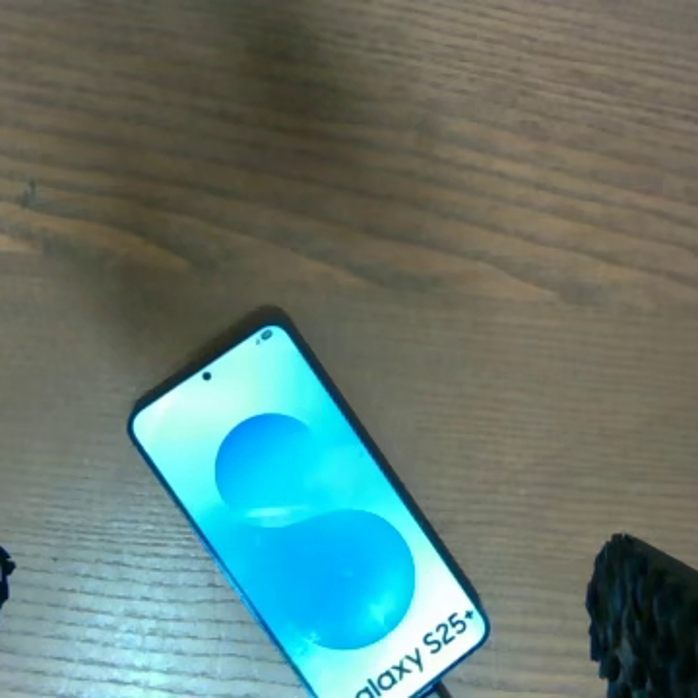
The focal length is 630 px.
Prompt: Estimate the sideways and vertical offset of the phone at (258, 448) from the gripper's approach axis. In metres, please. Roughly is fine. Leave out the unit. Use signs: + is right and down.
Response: [-0.01, 0.07]

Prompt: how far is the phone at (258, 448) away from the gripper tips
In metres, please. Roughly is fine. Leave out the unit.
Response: 0.15

